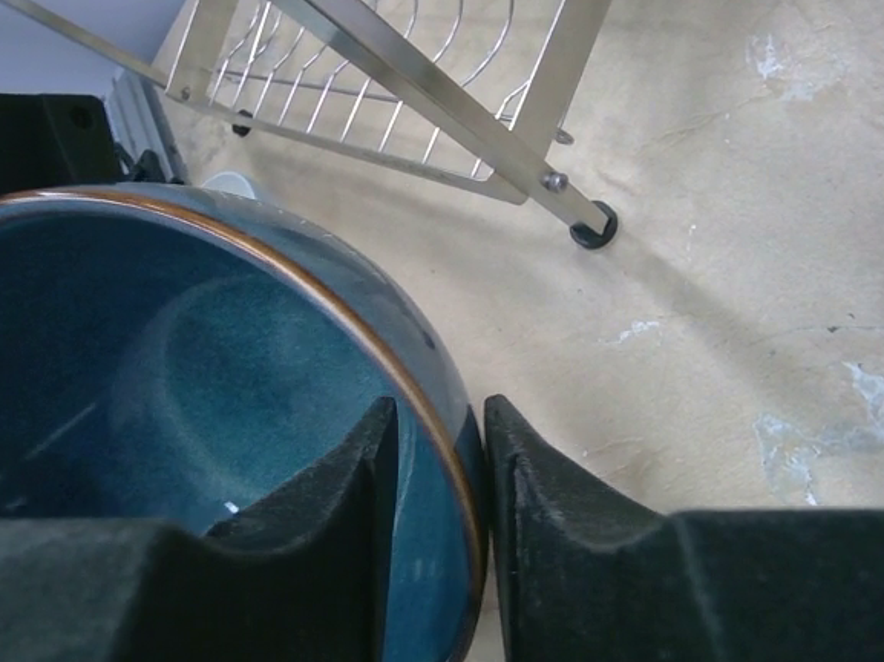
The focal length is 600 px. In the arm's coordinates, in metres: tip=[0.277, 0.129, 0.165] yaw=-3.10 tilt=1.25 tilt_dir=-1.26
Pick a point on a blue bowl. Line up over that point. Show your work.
Blue bowl: at (161, 350)
Where the gripper would land: (662, 447)
Error right in the image ~ -0.075 m
Error up in the image ~ 0.020 m
Image right, in the arm's axes = (cos(yaw), sin(yaw)) = (cos(-3.10), sin(-3.10)) = (-0.999, -0.042)
Image up, in the arm's axes = (-sin(yaw), cos(yaw)) = (0.042, -0.999)
Move = error right * image right + error up * image up = -0.075 * (-0.999, -0.042) + 0.020 * (0.042, -0.999) = (0.076, -0.017) m
Goal = tip + move = (0.277, 0.129) + (0.076, -0.017) = (0.353, 0.112) m
Length of the move = sqrt(0.076**2 + (-0.017)**2) = 0.078 m
Lined up before the move (within 0.02 m)? 0.078 >= 0.02, so no
